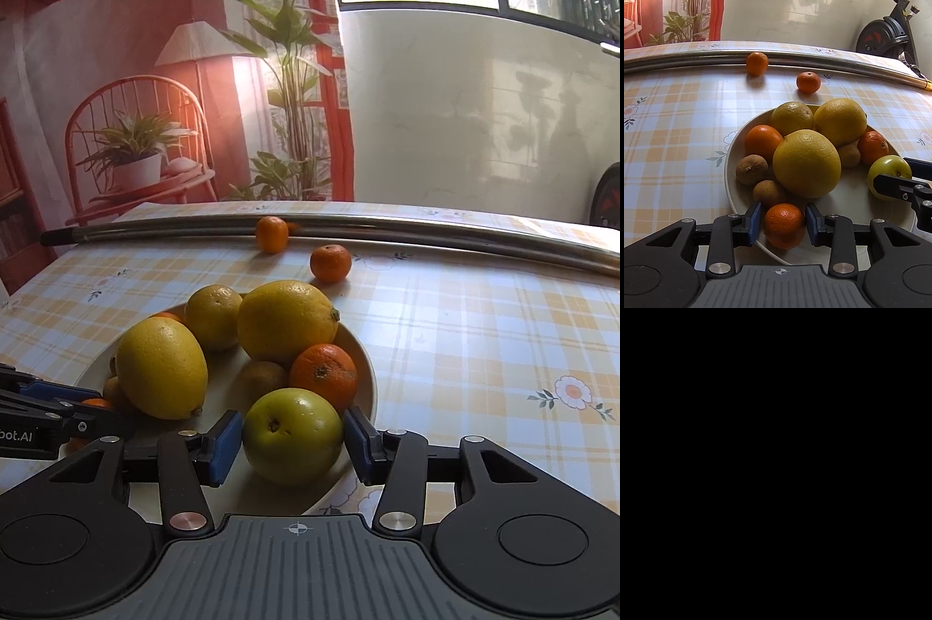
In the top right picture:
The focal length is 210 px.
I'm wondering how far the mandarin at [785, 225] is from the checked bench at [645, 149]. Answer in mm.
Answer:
181mm.
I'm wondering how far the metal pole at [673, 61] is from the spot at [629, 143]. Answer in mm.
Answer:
182mm.
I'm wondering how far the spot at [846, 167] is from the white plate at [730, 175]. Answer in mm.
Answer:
123mm.
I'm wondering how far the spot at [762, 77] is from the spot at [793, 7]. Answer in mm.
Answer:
1217mm.
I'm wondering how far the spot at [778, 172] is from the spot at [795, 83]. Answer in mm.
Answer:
218mm.
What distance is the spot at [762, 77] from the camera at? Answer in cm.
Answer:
33.6cm.
